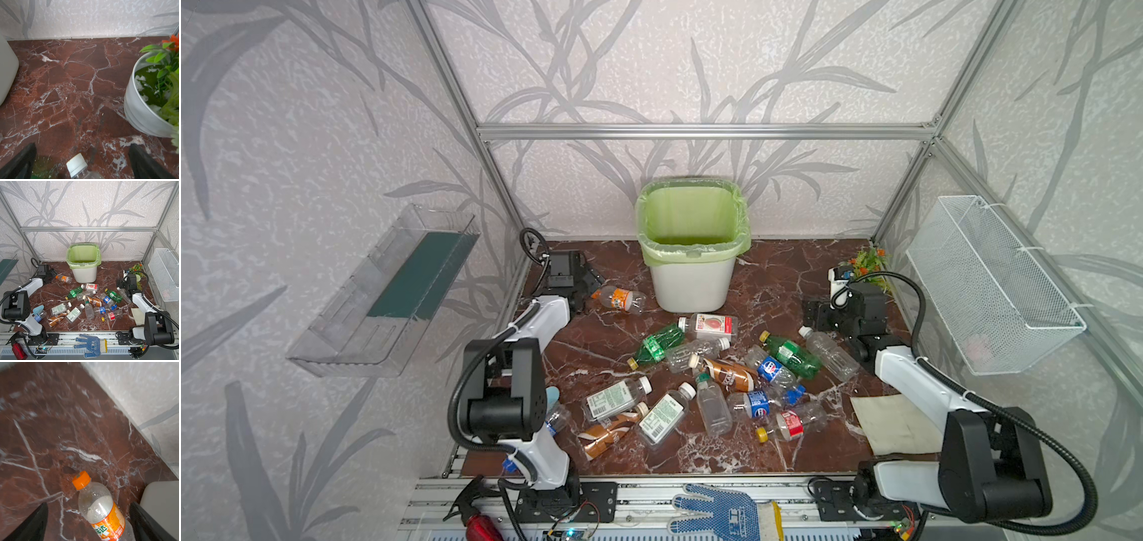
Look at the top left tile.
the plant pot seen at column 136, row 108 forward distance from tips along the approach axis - 6 centimetres
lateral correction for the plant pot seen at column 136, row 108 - right
